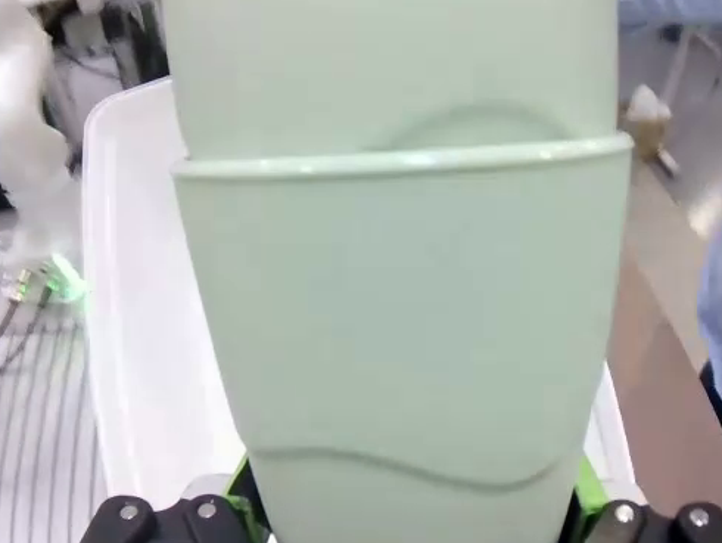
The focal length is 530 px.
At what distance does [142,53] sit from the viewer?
220.0 centimetres

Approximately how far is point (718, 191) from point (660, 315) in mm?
2044

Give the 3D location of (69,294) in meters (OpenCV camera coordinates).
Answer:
(-0.447, 0.037, 0.726)

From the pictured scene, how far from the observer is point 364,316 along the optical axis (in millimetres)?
65

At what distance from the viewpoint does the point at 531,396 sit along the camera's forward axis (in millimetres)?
71

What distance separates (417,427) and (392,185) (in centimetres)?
3.4

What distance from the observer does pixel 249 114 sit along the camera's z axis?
0.197 feet

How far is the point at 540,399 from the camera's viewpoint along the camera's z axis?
0.071 meters

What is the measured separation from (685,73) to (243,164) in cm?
372.9

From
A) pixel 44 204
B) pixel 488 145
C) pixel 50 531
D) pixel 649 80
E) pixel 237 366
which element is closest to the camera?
pixel 488 145

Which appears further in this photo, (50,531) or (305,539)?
(50,531)

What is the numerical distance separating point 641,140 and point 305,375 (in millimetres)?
2458

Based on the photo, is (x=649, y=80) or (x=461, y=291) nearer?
(x=461, y=291)

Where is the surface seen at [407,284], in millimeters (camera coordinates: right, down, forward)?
(5, 1, 62)

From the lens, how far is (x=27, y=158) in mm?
574

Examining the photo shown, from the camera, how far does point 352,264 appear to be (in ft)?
0.203

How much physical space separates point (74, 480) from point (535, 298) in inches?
26.90

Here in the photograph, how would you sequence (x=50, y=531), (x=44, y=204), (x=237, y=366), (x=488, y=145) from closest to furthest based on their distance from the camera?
(x=488, y=145), (x=237, y=366), (x=50, y=531), (x=44, y=204)

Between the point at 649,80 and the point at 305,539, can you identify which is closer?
the point at 305,539

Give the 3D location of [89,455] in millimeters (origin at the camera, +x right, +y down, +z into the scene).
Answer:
(-350, 236, 588)

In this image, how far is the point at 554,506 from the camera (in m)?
0.087

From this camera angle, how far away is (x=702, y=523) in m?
0.076

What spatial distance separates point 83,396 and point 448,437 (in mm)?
713
